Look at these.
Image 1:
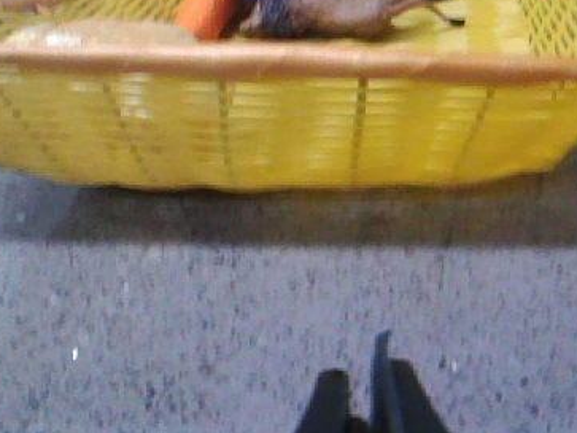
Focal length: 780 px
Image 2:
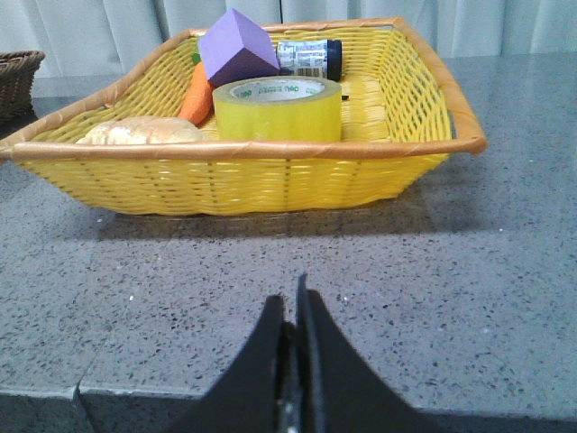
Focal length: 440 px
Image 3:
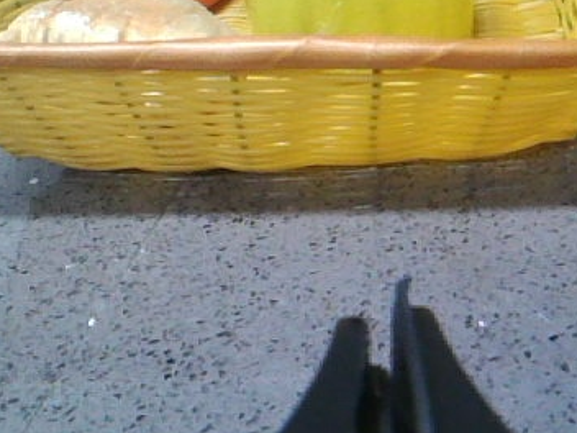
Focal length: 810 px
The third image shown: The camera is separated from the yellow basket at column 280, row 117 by 28 centimetres.
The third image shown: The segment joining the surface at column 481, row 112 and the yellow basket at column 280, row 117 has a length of 7 centimetres.
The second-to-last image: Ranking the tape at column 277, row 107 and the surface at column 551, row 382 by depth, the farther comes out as the tape at column 277, row 107.
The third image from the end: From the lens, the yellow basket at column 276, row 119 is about 26 centimetres away.
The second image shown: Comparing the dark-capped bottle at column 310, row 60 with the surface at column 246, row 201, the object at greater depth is the dark-capped bottle at column 310, row 60.
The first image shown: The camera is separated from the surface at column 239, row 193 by 33 centimetres.
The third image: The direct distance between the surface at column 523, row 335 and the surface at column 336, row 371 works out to 14 centimetres.
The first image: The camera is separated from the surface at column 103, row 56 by 25 centimetres.
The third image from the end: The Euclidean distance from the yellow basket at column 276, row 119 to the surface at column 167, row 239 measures 7 centimetres.
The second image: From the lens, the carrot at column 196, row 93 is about 47 centimetres away.
